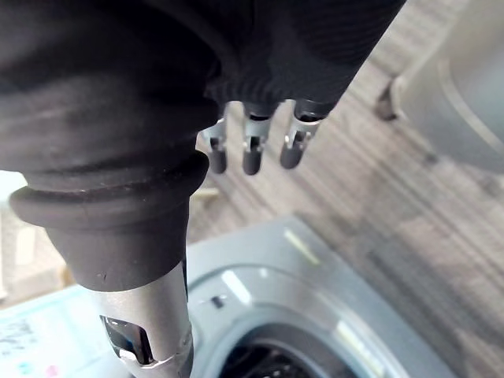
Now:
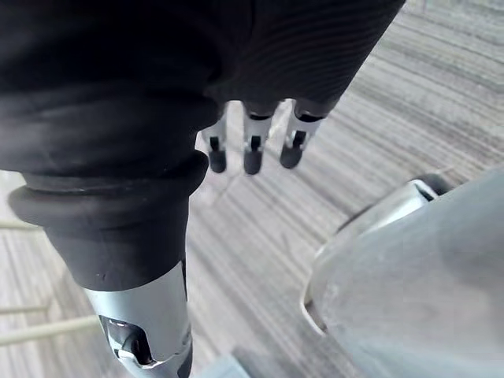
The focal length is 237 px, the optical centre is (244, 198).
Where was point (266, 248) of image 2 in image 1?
[331, 123]
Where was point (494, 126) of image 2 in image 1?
out of view
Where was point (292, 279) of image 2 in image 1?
[354, 146]
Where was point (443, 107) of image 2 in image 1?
out of view
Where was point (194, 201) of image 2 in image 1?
hidden
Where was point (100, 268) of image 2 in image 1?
on the gripper
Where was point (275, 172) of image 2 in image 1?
hidden
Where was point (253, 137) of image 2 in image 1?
on the gripper
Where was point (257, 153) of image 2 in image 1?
on the gripper
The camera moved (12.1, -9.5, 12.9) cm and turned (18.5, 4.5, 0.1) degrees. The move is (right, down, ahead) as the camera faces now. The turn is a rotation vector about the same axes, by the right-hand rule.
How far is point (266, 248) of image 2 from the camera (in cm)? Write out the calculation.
In image 1: (331, 123)
Lens distortion: small
Without the rotation = (331, 123) rotated by (-18.5, -4.5, -0.1) degrees = (307, 203)
Disparity in y = 203 - 248 = -45 px
Pixels from centre = 203 - 198 = 5 px
Depth = (focal length * move down - pixels from centre * move ahead) / disparity = (237 * (-9.5) - 5 * 12.9) / (-45) = (-2251.5 - 64.5) / (-45) = -2316 / (-45) = 51.5 cm
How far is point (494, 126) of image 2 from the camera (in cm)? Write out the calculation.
In image 1: out of view, so can't triangulate
Estimated depth ~ 35.0 cm
